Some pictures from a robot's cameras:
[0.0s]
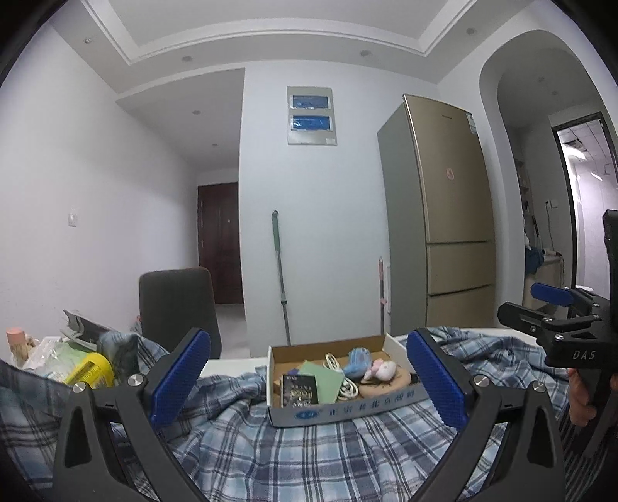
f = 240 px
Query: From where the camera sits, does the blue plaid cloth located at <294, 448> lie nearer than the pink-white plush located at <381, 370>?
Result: Yes.
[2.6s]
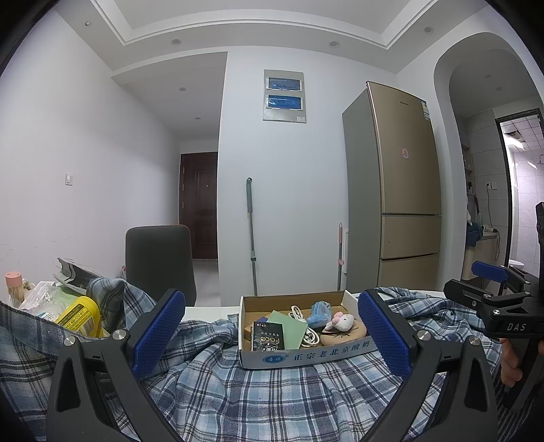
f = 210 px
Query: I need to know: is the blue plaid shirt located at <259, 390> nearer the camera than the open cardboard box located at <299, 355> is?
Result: Yes.
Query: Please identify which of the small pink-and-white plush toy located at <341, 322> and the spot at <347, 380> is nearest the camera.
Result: The spot at <347, 380>.
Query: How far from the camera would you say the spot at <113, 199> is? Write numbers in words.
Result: One hundred seventy-five centimetres.
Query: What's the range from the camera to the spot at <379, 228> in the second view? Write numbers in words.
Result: One hundred six centimetres.
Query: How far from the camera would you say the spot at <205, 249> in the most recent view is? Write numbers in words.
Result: Three hundred ninety-three centimetres.
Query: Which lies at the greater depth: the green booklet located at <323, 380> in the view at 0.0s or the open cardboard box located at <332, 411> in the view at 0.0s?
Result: The green booklet.
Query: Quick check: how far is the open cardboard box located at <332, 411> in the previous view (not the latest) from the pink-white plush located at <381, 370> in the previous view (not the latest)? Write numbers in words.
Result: Ten centimetres.
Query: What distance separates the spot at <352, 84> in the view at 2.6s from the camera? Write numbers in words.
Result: One hundred forty-three centimetres.
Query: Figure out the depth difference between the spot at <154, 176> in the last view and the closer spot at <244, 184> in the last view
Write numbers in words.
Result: One hundred thirty-four centimetres.
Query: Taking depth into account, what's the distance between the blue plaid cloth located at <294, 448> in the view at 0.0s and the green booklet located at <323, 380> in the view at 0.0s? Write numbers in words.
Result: Twelve centimetres.
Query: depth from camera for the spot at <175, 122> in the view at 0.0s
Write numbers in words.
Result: Two hundred three centimetres.
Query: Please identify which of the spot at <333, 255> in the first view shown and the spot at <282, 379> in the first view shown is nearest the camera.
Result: The spot at <282, 379> in the first view shown.
